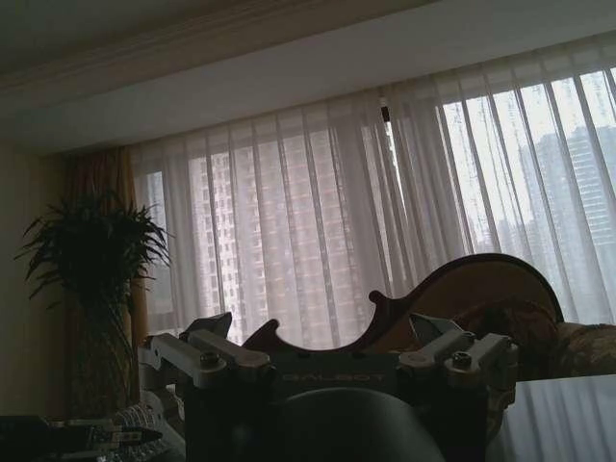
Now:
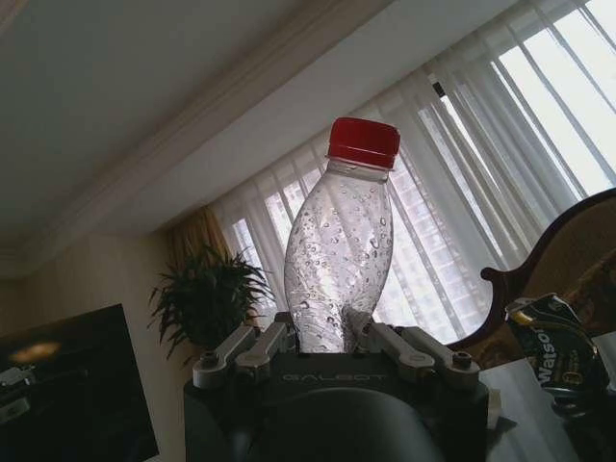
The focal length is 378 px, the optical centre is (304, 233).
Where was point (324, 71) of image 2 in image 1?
[288, 57]
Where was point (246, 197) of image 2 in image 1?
[170, 152]
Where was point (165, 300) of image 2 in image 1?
[44, 235]
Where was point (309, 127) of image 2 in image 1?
[256, 105]
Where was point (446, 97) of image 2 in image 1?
[389, 123]
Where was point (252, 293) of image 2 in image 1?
[148, 252]
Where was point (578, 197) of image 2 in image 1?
[466, 252]
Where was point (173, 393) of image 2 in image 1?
[27, 334]
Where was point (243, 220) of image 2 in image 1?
[159, 174]
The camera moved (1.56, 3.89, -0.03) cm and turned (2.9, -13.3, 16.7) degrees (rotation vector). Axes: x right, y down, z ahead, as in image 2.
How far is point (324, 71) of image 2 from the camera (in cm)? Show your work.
In image 1: (288, 57)
Lens distortion: small
With the camera's turn undone = (288, 57) rotated by (-2.9, 13.3, -16.7) degrees = (328, 78)
Shift in y = 78 - 71 = 7 px, too small to triangulate
Depth ≈ 199.0 cm
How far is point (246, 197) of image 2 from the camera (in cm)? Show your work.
In image 1: (170, 152)
Lens distortion: small
With the camera's turn undone = (170, 152) rotated by (-2.9, 13.3, -16.7) degrees = (249, 203)
Shift in y = 203 - 197 = 6 px, too small to triangulate
Depth ≈ 305.1 cm
